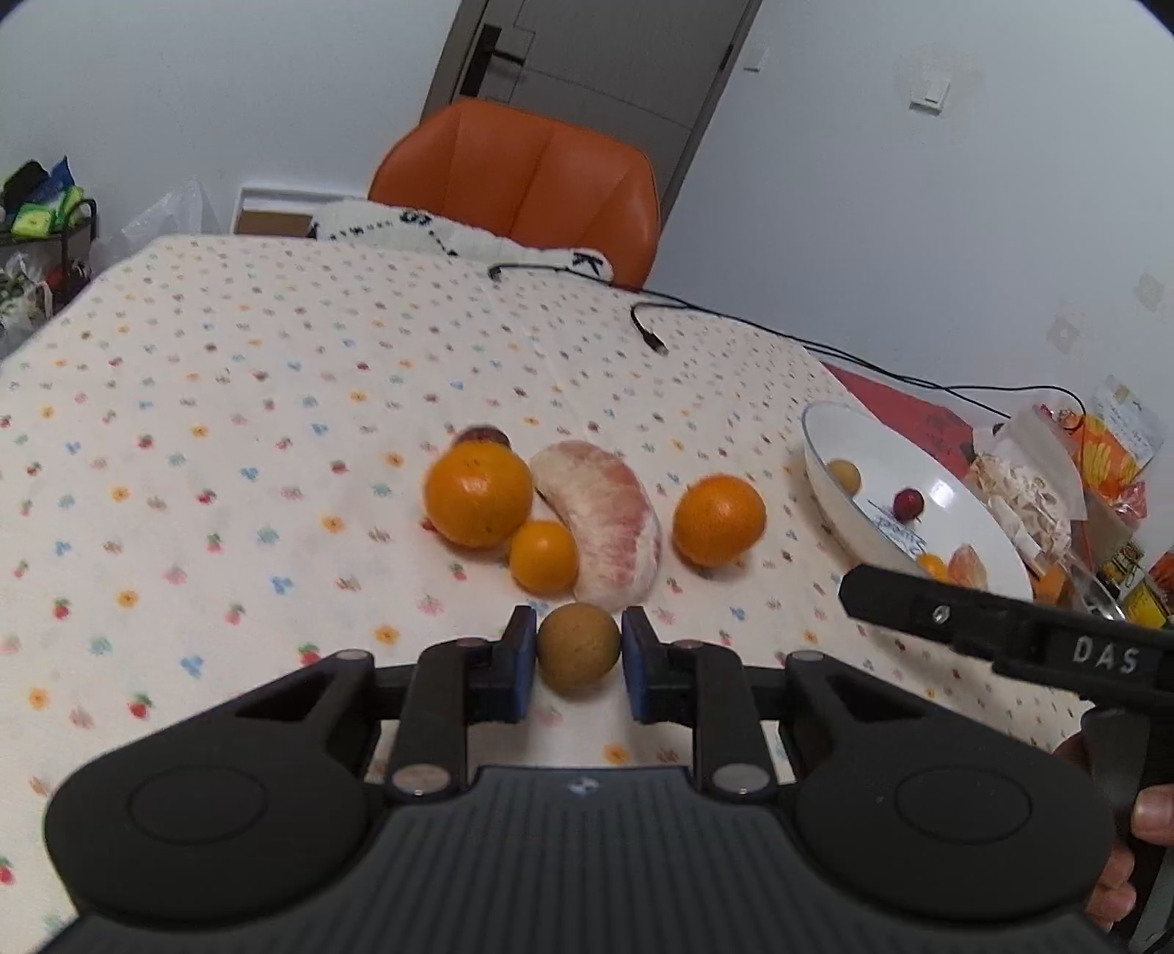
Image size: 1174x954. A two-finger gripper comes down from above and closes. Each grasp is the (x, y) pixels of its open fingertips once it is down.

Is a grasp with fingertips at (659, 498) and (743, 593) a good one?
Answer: Yes

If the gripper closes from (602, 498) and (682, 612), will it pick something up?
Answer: No

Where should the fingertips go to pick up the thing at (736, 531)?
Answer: [[650, 504], [762, 579]]

